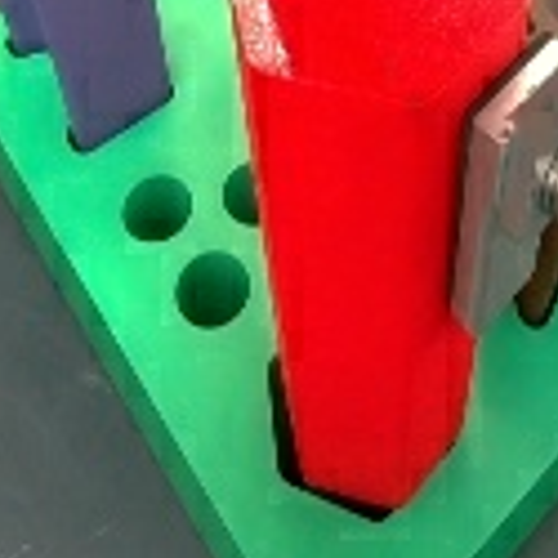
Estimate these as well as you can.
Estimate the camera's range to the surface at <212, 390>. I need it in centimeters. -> 19.5 centimeters
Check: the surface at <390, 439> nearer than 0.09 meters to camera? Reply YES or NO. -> NO
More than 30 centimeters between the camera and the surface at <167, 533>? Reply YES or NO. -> NO
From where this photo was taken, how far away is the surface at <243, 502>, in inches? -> 7.0 inches
